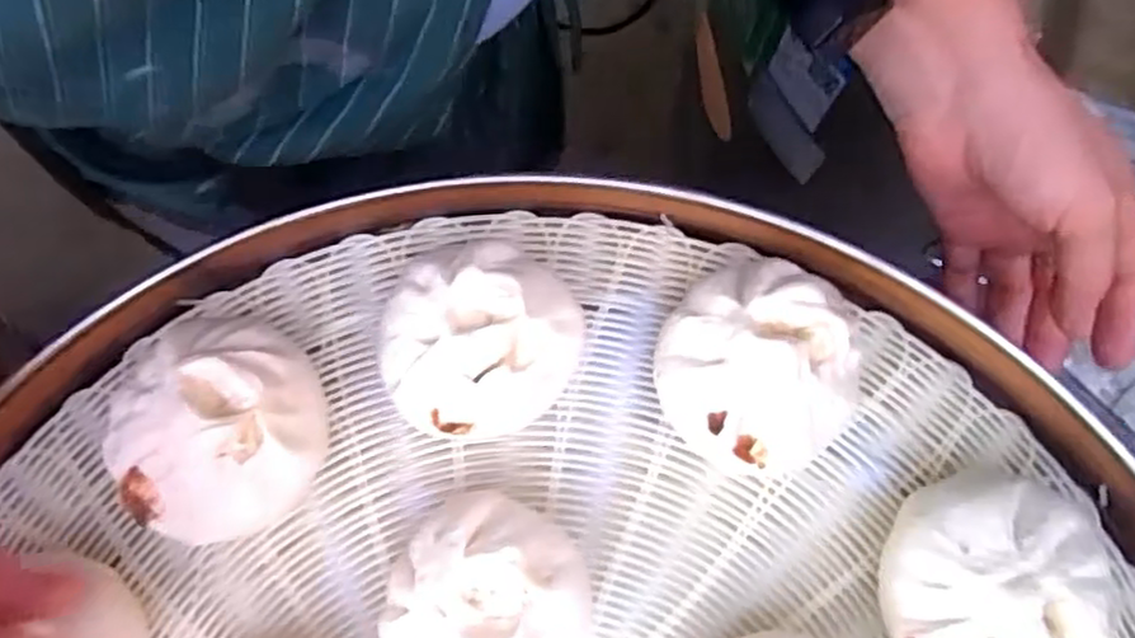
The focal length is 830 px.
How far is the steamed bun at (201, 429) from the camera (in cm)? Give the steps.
Endpoints: (204, 315), (204, 545)
Physical span ≈ 7.9 cm
Span in pixels = 545 - 315 = 230 px
Depth = focal length × physical span / span in pixels = 830 × 7.9 / 230 = 28.5 cm
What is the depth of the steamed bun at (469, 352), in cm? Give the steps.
Endpoints: (379, 339), (585, 339)
Physical span ≈ 7.3 cm
Span in pixels = 585 - 379 = 206 px
Depth = focal length × physical span / span in pixels = 830 × 7.3 / 206 = 29.4 cm
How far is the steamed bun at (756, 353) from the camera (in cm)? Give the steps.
Endpoints: (756, 256), (756, 476)
Physical span ≈ 7.6 cm
Span in pixels = 476 - 256 = 220 px
Depth = focal length × physical span / span in pixels = 830 × 7.6 / 220 = 28.7 cm
